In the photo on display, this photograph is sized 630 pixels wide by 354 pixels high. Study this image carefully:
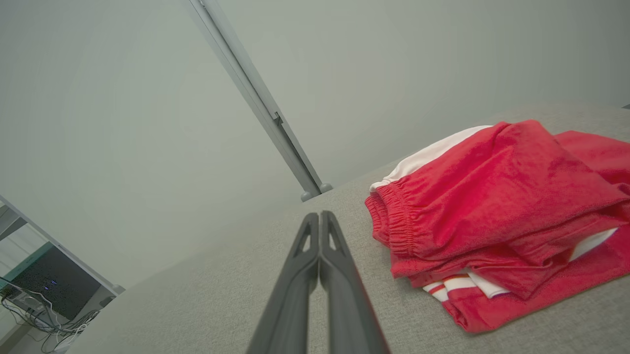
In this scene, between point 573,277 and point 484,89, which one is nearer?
point 573,277

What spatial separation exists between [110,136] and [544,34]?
1227 millimetres

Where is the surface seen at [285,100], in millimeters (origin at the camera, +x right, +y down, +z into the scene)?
(-83, -266, 672)

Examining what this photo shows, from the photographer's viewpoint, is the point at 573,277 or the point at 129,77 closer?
the point at 573,277

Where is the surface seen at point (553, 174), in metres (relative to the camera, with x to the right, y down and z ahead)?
(0.154, -0.014, 0.151)

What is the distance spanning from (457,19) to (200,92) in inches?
26.78

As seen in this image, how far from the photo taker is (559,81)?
2.054ft

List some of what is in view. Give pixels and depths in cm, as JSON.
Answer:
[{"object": "garment", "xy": [491, 211], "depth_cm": 16.5}]

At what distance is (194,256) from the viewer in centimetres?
52.2

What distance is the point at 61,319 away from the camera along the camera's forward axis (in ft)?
4.773

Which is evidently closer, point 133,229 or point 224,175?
point 224,175

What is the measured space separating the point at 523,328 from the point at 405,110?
62.9cm

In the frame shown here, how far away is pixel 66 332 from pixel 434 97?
2.302 meters

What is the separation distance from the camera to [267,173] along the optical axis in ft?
2.565

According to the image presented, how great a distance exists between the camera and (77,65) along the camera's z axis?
62.3 cm

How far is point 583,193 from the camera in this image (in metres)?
0.139

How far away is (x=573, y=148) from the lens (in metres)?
0.220

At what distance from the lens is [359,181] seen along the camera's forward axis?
442mm
